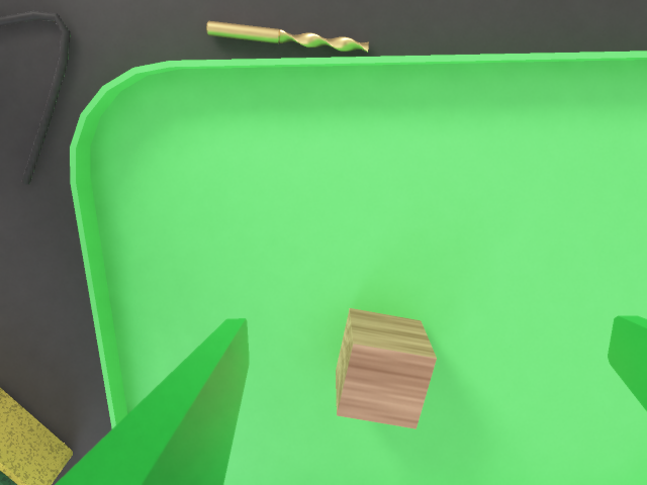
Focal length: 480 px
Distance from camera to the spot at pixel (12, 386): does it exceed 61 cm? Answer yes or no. no
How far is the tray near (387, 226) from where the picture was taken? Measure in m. 0.222 m
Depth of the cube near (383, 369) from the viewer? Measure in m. 0.203 m
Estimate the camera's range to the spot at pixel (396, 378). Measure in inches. 8.0 in
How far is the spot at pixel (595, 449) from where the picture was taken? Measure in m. 0.256 m
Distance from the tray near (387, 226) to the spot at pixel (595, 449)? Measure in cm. 16.7 cm
